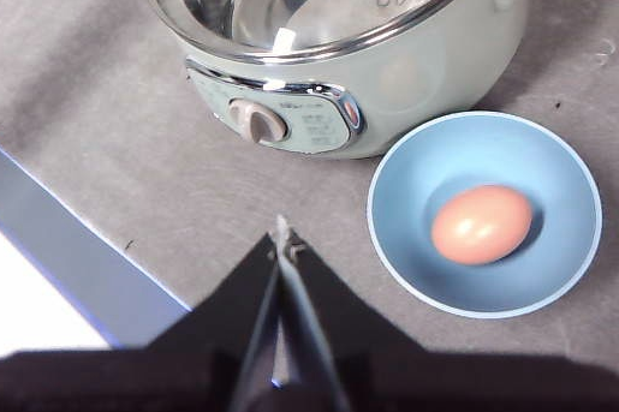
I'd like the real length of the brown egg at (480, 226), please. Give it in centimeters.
6.1 cm
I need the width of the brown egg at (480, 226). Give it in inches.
1.7 in
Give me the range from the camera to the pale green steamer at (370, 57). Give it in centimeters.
28.6 cm
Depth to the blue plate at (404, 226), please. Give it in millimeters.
342 mm
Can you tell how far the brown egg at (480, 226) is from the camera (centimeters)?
31.2 cm
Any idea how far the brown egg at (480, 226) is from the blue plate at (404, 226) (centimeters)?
4.7 cm
